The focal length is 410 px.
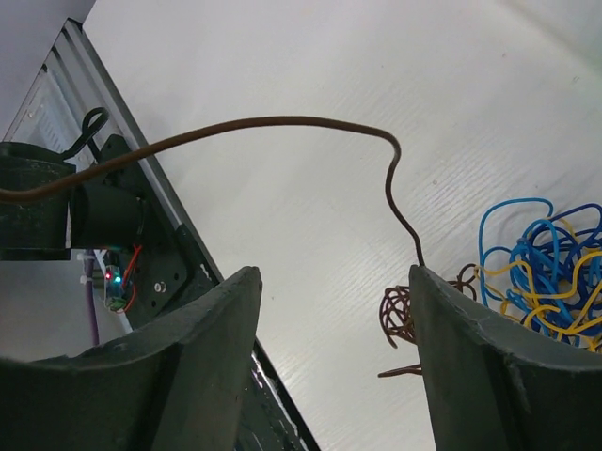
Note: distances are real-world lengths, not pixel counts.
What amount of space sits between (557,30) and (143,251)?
37.8cm

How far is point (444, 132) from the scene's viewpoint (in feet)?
0.838

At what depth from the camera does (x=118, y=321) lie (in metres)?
0.439

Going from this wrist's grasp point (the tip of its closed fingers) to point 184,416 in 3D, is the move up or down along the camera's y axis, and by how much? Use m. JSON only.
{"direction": "down", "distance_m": 0.019}

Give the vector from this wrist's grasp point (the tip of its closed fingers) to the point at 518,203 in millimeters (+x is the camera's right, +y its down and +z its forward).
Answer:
(116, -30, 78)

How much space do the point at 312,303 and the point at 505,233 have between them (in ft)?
0.474

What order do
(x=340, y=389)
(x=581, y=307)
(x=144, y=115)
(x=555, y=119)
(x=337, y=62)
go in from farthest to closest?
(x=144, y=115), (x=337, y=62), (x=340, y=389), (x=555, y=119), (x=581, y=307)

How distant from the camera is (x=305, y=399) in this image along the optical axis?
0.991 feet

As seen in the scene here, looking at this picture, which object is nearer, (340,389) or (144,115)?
(340,389)

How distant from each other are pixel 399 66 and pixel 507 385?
0.258m

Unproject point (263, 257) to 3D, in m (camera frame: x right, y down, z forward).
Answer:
(-0.029, 0.026, 0.335)

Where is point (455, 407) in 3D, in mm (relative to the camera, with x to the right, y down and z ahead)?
(35, 41, 89)

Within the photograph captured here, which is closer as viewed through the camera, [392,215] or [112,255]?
[392,215]

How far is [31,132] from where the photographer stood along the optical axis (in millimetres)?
580

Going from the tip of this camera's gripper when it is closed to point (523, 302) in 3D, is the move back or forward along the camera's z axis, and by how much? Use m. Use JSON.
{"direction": "forward", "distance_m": 0.060}

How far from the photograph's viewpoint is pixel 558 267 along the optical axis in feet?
0.641

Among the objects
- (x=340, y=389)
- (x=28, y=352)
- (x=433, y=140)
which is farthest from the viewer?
(x=28, y=352)

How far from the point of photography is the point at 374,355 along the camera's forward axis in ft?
0.894

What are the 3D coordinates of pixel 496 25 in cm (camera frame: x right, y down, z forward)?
(12.1, -12.4, 24.1)

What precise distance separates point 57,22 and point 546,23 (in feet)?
1.909

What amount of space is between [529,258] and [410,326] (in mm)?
87

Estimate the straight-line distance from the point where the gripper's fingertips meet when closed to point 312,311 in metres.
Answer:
0.162

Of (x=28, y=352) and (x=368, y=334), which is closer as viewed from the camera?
(x=368, y=334)

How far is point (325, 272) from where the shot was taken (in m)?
0.300

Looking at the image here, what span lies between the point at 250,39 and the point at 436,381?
0.336m

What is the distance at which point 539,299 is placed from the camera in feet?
0.657

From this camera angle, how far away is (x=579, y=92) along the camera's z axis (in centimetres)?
21.2
